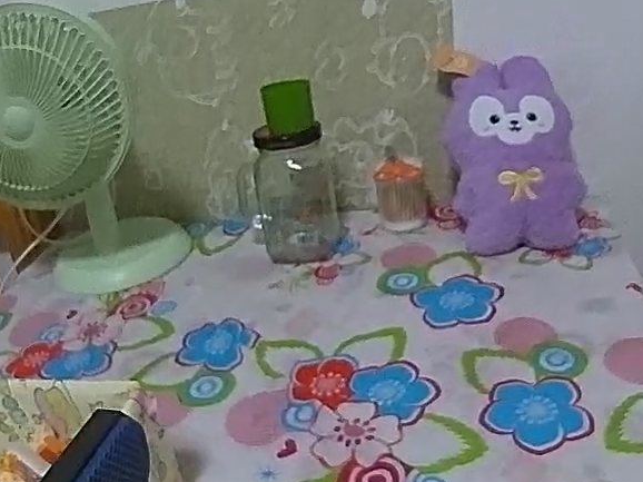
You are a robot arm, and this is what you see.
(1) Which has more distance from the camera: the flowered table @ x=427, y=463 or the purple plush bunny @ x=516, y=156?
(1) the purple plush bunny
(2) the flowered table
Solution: 1
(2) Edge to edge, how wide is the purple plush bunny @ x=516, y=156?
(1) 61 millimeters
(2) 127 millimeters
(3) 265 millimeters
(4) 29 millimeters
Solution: 2
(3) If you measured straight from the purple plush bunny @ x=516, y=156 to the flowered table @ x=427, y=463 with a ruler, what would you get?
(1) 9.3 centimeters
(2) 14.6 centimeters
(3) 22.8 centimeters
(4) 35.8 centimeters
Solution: 4
